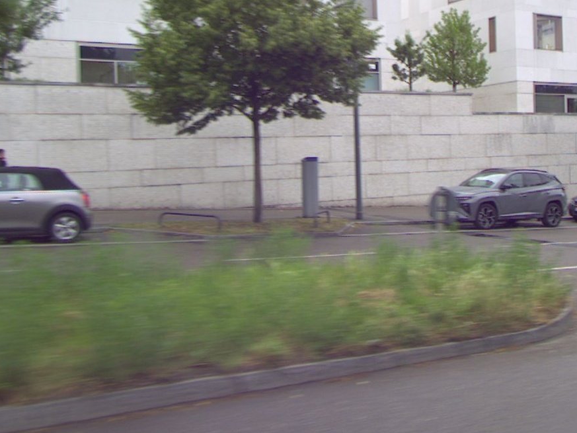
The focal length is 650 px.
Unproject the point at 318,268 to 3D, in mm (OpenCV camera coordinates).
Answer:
(354, 553, 7461)

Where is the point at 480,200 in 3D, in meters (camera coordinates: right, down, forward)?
(5.42, -0.43, 18.00)

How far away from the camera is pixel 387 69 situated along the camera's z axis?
3078cm

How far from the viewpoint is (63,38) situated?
24.2 m

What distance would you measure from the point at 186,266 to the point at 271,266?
1.02 metres

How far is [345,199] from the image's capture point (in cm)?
2449

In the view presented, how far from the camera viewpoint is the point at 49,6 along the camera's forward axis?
23899 mm

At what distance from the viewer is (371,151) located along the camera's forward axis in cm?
2493

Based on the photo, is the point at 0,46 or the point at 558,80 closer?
the point at 0,46

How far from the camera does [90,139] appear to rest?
20.3 meters

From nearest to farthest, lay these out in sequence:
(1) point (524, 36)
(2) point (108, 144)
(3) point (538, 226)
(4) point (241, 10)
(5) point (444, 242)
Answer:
(5) point (444, 242), (4) point (241, 10), (3) point (538, 226), (2) point (108, 144), (1) point (524, 36)

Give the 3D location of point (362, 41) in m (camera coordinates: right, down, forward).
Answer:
(1.76, -3.97, 15.02)

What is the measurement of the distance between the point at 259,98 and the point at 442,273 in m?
12.4

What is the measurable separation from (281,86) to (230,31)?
3410 mm

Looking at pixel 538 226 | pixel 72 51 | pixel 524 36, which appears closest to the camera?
pixel 538 226

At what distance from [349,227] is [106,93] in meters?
9.02

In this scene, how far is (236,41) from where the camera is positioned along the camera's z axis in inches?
561

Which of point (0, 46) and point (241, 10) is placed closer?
point (241, 10)

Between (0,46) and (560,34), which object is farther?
(560,34)

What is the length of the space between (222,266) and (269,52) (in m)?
8.39

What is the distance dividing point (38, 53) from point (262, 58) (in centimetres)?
1298

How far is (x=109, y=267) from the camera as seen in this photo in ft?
20.0

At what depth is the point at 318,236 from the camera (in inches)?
581
